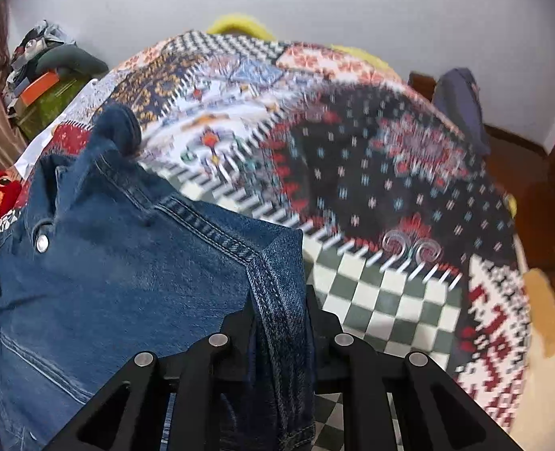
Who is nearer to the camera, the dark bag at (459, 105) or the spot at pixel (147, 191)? the spot at pixel (147, 191)
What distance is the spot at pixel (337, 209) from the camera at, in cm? 16.9 cm
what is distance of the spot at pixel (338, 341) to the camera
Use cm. 7.6 cm
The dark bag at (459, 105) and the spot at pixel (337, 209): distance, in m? 1.145 m
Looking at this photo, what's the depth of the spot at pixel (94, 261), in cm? 12.7 cm
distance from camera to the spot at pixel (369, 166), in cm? 18.8 cm
